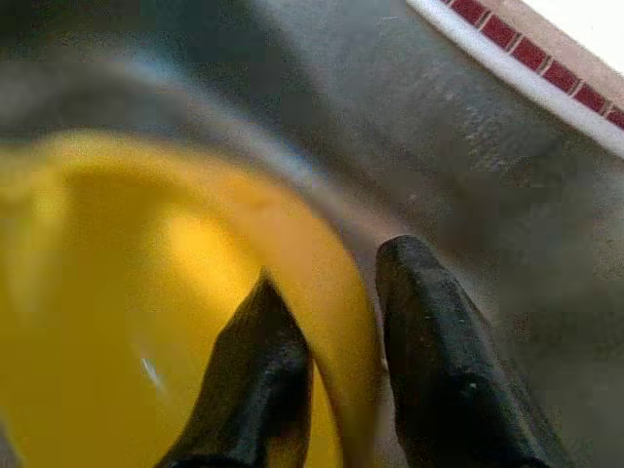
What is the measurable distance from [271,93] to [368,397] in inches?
8.69

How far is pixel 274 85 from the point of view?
248 mm

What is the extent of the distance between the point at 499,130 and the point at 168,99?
216mm

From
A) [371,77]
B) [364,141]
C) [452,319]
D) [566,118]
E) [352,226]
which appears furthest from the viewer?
[352,226]

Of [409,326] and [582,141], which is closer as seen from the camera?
[409,326]

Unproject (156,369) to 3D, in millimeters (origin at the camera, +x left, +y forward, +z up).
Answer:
(53, 134, -49)

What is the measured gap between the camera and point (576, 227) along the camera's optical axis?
21.2cm

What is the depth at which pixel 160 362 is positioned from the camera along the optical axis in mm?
135

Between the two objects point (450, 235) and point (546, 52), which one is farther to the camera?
point (450, 235)

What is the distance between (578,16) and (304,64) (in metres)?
0.17

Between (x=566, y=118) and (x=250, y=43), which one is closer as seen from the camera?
(x=566, y=118)

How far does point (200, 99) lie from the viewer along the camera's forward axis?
27.4 centimetres

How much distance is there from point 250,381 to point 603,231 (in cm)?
22.3

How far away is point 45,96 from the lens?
0.796ft

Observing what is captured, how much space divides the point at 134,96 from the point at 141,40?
3.7 cm

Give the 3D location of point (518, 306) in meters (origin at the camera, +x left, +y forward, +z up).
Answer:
(-0.134, 0.246, -0.050)

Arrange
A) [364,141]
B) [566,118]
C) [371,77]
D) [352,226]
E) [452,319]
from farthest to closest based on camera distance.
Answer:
1. [352,226]
2. [364,141]
3. [371,77]
4. [566,118]
5. [452,319]

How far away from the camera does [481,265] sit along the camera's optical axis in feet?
0.85

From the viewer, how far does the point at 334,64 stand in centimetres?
22.3

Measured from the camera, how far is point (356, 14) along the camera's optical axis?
201 millimetres

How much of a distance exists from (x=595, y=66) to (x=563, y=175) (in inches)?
2.95

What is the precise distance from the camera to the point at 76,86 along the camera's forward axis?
10.03 inches

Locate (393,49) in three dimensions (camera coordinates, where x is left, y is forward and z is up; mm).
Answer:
(-45, 204, 94)
